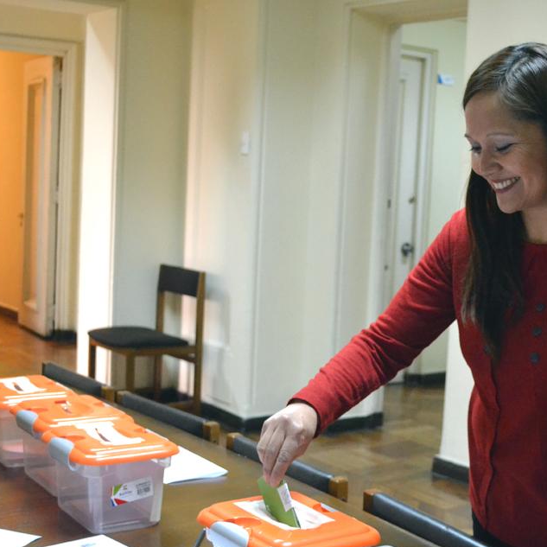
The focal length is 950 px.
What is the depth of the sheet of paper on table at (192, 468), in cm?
198.3
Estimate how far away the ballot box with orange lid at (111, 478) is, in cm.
167.5
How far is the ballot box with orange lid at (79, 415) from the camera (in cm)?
189.6
